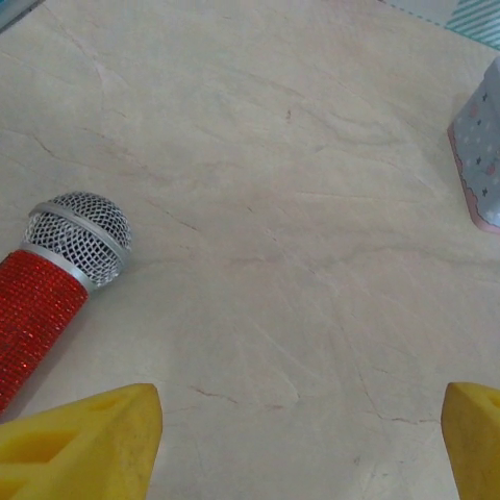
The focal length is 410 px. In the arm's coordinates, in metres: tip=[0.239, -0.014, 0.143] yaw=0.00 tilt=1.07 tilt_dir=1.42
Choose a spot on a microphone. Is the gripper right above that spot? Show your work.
Microphone: pixel (44, 292)
Going straight down, the gripper lands at: (226, 469)
Offset right in the picture ≈ -0.093 m
Offset up in the picture ≈ 0.064 m
Picture right, in the arm's axes = (cos(yaw), sin(yaw)) = (cos(0.00), sin(0.00)) = (1.000, 0.000)
Picture up, in the arm's axes = (-sin(yaw), cos(yaw)) = (0.000, 1.000)
Move = offset right · picture right + offset up · picture up = -0.093 · (1.000, 0.000) + 0.064 · (0.000, 1.000) = (-0.093, 0.064) m
Goal = tip + move = (0.239, -0.014) + (-0.093, 0.064) = (0.146, 0.050) m
Distance to move = √((-0.093)² + 0.064²) = 0.113 m
Lined up (within 0.02 m)? 0.113 ≥ 0.02, so no
